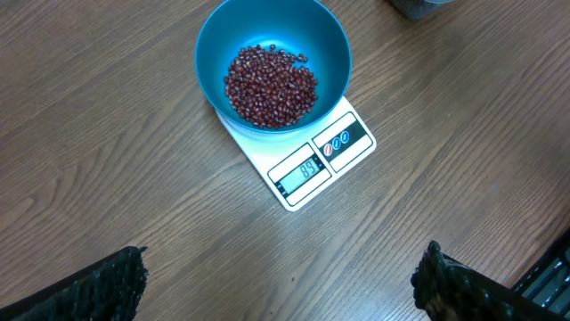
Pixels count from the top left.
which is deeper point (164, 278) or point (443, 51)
Point (443, 51).
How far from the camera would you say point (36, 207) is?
36.3 cm.
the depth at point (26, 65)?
39.2 cm.
